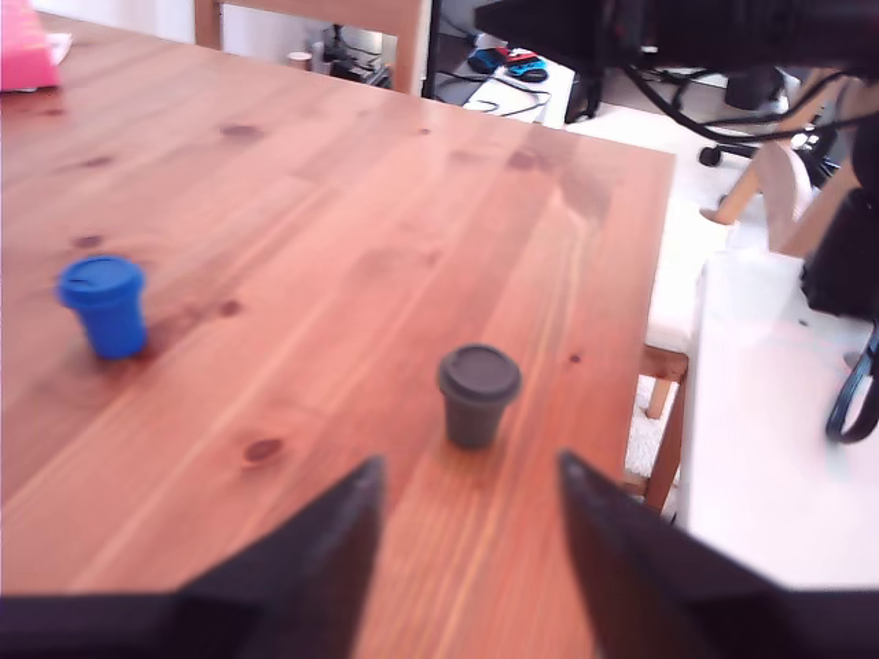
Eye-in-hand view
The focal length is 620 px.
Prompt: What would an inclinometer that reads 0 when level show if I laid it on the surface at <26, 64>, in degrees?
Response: 89

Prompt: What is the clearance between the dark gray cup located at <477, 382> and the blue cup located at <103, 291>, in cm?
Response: 14.3

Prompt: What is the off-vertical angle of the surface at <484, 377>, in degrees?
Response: 88

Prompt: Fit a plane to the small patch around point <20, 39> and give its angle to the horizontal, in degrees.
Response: 2

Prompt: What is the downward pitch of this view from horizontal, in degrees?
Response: 40

